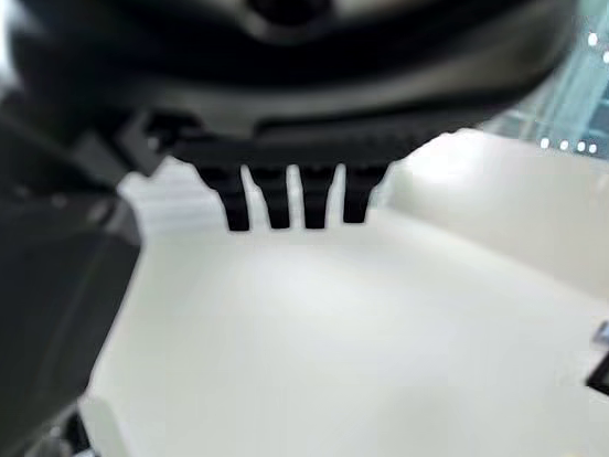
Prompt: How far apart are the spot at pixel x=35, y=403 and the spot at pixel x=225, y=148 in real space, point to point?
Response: About 69 millimeters.

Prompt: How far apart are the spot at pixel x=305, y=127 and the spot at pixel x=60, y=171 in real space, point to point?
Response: About 48 millimeters.

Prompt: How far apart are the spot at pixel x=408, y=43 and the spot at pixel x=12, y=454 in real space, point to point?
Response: About 119 millimeters.

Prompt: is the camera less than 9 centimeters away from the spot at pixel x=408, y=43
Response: yes

